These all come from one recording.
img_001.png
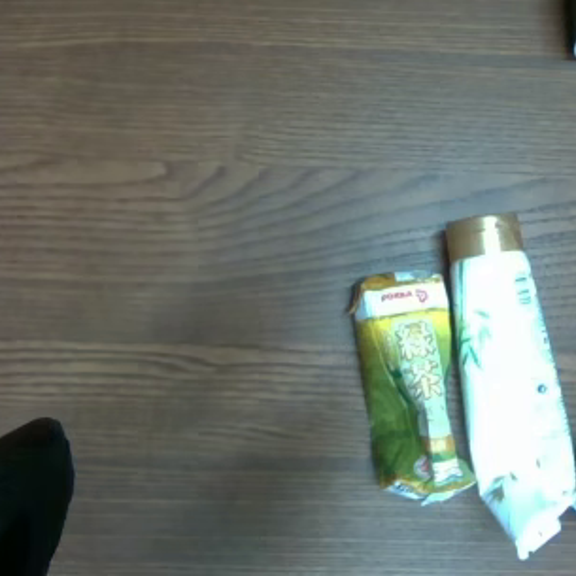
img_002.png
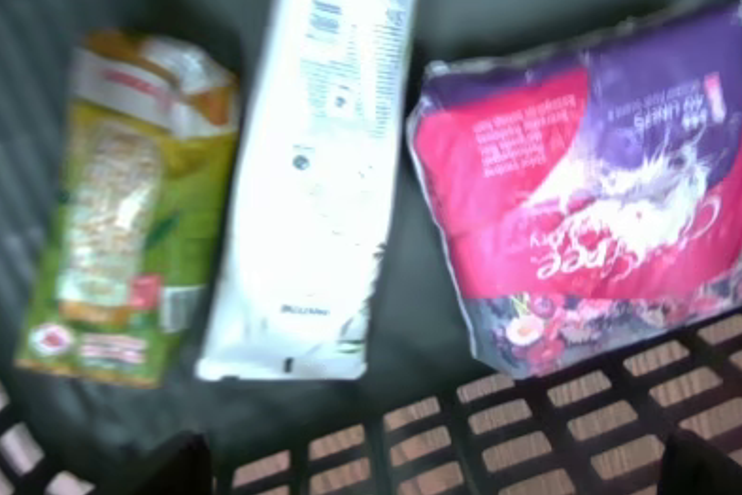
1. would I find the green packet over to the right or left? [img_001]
Right.
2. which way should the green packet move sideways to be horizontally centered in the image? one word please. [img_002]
Right.
